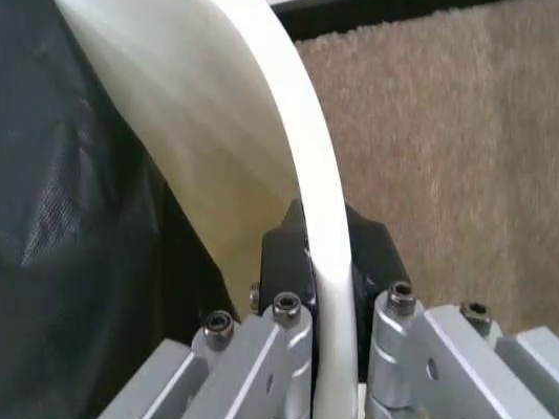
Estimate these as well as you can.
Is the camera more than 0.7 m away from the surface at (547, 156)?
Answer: No
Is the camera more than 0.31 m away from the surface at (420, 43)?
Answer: Yes
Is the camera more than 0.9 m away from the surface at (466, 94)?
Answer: No
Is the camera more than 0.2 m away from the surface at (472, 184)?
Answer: Yes
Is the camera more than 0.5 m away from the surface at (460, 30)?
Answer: No
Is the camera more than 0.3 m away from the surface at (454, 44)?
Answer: Yes
